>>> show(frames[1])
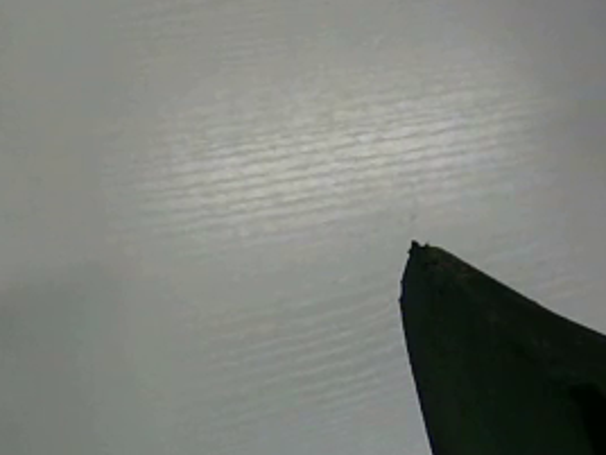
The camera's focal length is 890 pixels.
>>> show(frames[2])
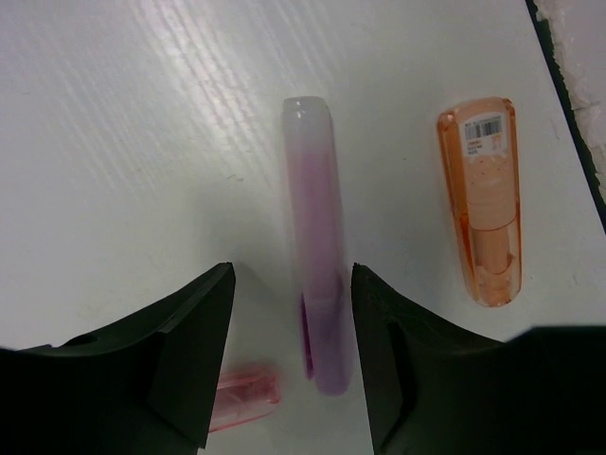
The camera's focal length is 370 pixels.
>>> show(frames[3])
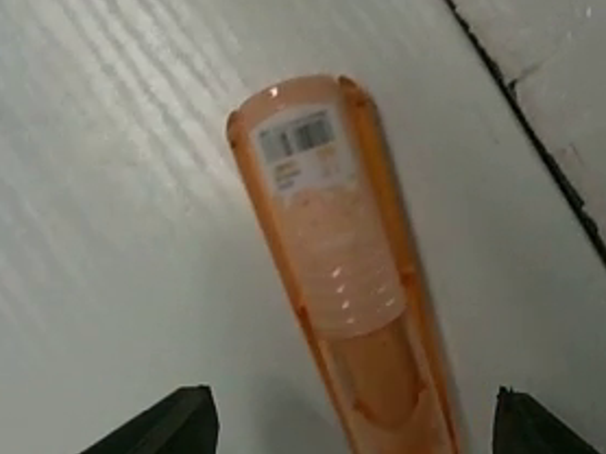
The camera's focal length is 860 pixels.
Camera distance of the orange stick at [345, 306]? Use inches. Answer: 6.4
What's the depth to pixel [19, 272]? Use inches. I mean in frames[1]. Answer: 11.8
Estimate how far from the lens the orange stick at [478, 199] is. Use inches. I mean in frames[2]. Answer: 5.5
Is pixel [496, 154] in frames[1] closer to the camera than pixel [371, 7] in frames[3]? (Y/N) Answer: N
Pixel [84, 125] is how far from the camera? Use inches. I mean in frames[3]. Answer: 6.8
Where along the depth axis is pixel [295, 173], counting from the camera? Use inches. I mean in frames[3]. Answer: 6.3
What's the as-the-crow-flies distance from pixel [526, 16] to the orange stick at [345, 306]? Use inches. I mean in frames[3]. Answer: 2.5
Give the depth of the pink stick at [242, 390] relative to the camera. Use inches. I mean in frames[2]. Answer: 6.4
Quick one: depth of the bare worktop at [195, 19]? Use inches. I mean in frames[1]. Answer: 12.5
